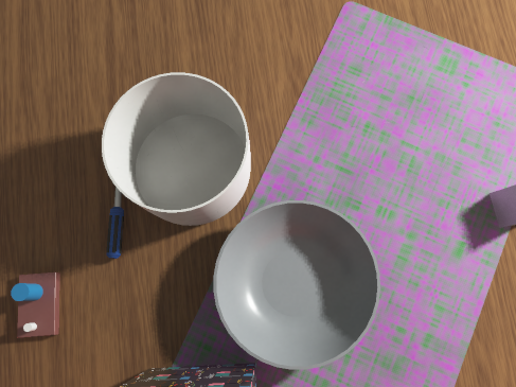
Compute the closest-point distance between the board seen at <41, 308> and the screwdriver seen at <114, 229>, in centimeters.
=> 6 centimetres.
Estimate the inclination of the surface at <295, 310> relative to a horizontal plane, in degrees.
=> 0 deg.
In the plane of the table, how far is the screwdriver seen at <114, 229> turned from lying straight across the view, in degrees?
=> 89 deg.
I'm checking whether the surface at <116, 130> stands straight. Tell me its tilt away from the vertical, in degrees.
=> 0 deg.
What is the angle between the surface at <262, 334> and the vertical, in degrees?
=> 46 deg.
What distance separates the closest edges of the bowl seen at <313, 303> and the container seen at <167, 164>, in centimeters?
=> 2 centimetres.
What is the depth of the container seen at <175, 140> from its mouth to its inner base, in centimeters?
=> 9 centimetres.
